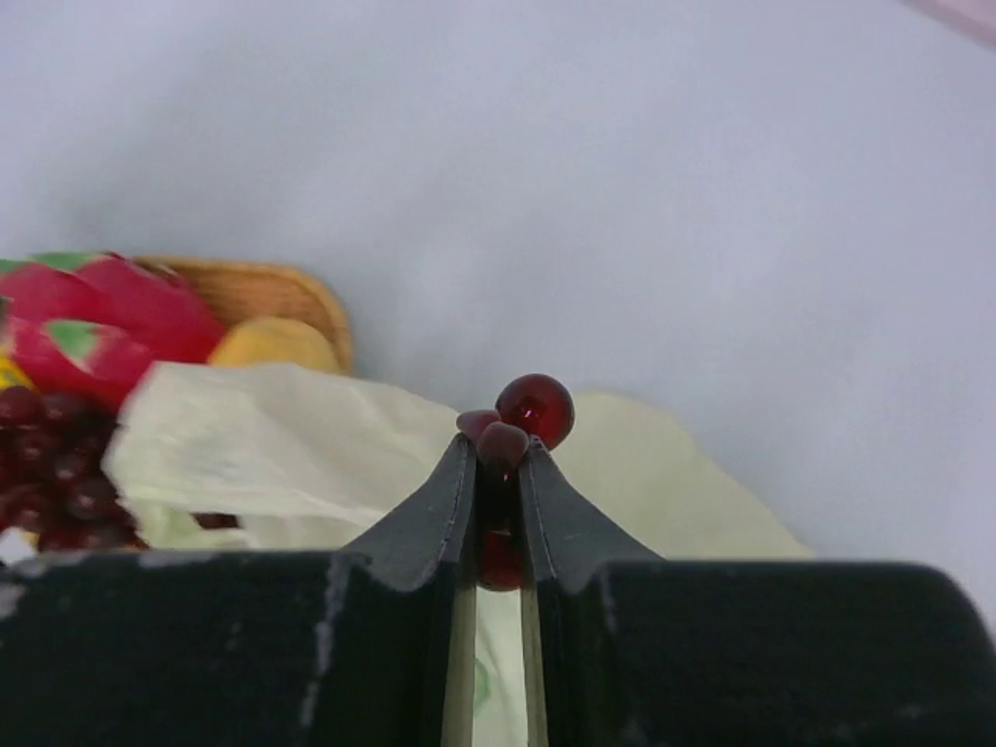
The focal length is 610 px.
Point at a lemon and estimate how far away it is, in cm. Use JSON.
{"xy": [270, 343], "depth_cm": 33.1}
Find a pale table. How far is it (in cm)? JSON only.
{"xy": [623, 203], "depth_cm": 43.8}
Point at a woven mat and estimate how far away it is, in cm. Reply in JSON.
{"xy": [273, 288], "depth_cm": 39.9}
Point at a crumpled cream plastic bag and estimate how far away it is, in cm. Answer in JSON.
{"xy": [280, 444], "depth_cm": 22.4}
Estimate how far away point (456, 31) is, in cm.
47.5
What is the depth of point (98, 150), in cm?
44.7
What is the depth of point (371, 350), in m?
0.408
